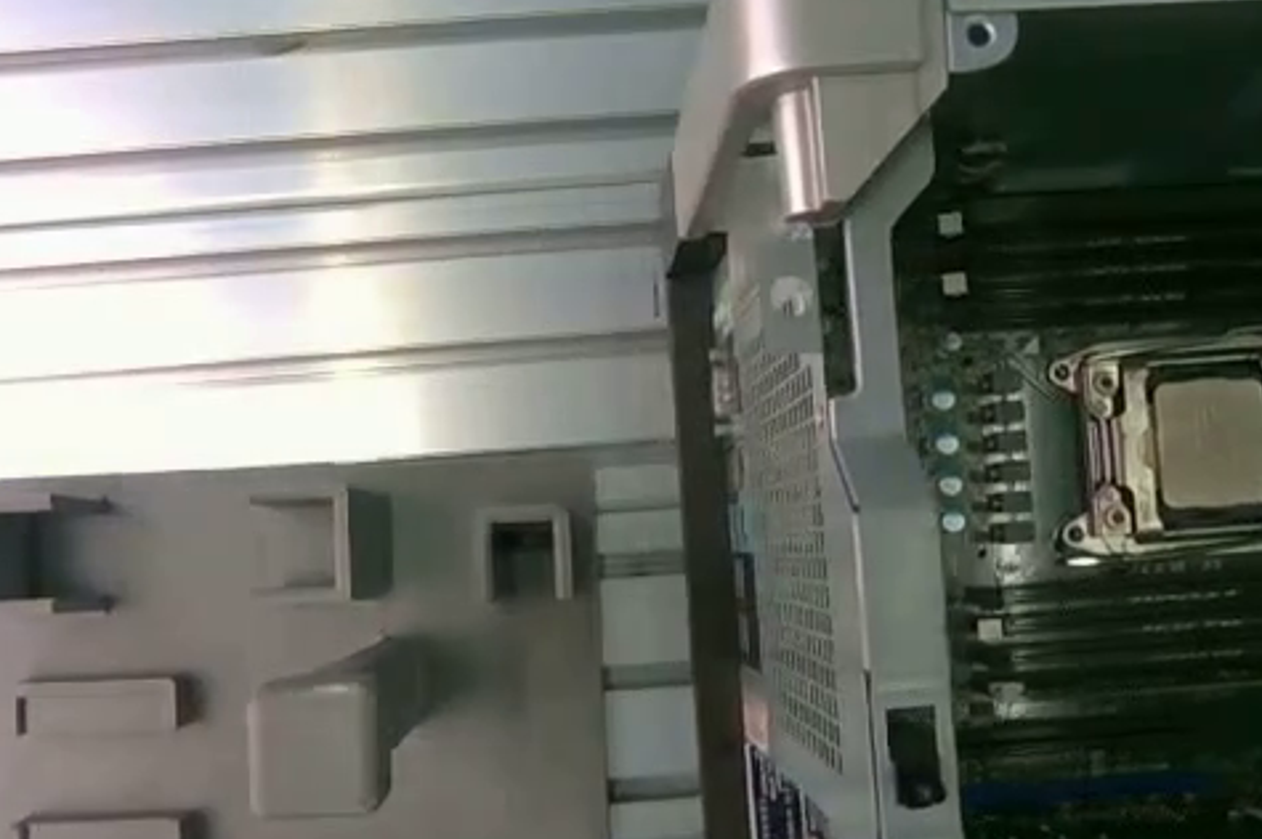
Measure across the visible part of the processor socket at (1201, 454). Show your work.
True size ≈ 7.2 cm
Edges: (1194, 341), (1207, 548)
Size in the image = √((1207 - 1194)² + (548 - 341)²) = 207 px
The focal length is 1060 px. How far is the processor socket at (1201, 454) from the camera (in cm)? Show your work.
Depth = focal length × true size / size in the image = 1060 × 7.2 / 207 = 36.9 cm
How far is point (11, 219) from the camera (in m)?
0.375
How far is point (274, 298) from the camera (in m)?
0.375
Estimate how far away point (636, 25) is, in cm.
38.1
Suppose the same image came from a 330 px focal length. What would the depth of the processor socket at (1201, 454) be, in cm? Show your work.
Depth = focal length × true size / size in the image = 330 × 7.2 / 207 = 11.5 cm
